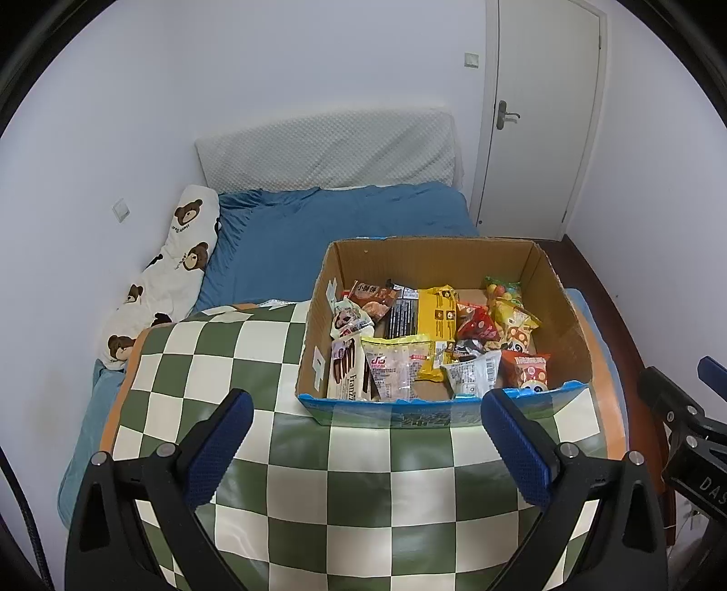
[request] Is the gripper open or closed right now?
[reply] The gripper is open, with its two fingers spread well apart.
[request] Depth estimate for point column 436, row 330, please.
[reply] 394 millimeters
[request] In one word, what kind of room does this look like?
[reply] Bedroom
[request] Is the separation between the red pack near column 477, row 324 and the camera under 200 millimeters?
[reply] no
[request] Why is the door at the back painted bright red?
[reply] It isn't red; the door is white.
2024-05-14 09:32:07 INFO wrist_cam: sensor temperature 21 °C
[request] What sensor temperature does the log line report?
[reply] The log line reports a sensor temperature of 21 °C.
